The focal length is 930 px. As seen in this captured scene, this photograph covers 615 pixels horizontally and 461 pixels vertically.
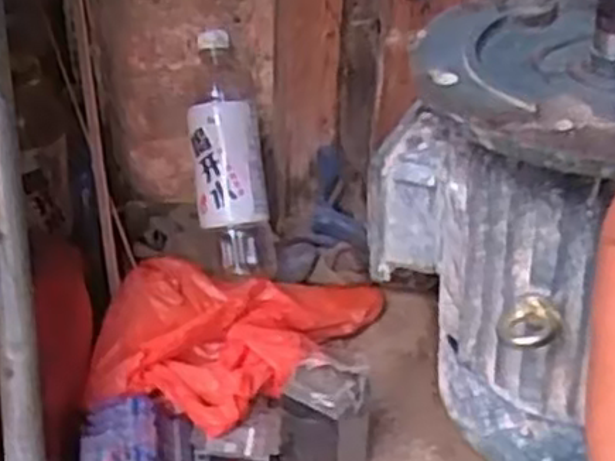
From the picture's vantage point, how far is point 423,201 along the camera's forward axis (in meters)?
0.650

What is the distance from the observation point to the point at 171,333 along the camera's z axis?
0.706 metres

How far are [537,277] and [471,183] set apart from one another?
0.070 meters

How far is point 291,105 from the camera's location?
84.6 cm

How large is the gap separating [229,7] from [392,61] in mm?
190

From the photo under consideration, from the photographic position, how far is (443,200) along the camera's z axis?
646 millimetres

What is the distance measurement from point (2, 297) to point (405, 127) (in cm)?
30.6

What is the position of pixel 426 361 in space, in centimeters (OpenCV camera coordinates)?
(10.1, 11.1, 82.5)

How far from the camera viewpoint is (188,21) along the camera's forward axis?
834 mm

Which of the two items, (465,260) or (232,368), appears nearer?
(465,260)

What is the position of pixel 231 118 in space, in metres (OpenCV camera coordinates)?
(-0.066, -0.097, 0.799)

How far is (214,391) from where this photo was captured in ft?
2.353

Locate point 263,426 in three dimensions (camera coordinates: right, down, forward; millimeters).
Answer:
(-34, 144, 704)

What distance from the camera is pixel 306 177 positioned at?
35.57 inches

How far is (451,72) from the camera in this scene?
0.573 metres

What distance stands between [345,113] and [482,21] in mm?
262

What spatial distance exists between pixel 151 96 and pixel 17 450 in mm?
375

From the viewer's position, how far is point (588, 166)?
494mm

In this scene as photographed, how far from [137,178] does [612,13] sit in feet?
1.651
